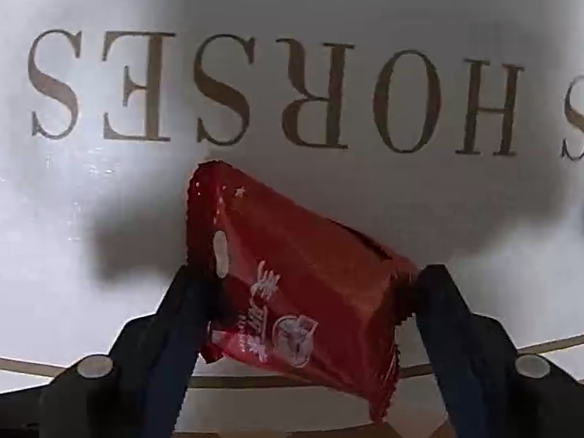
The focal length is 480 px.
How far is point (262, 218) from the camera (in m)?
0.100
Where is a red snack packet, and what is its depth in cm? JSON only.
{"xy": [300, 306], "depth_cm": 9.7}
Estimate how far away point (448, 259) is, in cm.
11.8
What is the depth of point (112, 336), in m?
0.104
